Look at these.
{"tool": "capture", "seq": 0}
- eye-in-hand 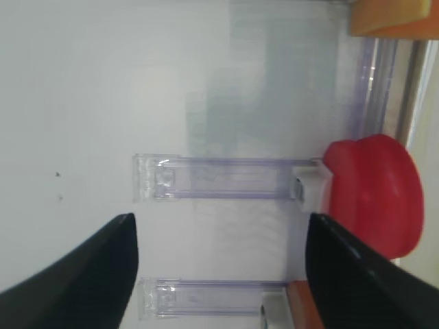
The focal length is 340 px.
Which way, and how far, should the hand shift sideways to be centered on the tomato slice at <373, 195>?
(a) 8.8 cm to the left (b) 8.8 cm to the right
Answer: (b)
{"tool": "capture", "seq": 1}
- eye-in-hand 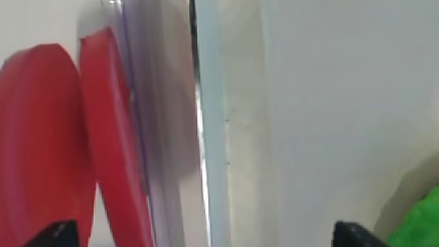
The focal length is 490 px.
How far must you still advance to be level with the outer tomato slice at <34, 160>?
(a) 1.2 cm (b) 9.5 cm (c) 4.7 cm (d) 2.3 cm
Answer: (d)
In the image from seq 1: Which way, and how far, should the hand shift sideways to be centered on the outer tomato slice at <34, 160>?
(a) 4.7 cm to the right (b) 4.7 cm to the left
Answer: (b)
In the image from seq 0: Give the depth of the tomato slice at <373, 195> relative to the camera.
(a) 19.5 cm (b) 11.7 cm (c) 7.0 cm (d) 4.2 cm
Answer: (a)
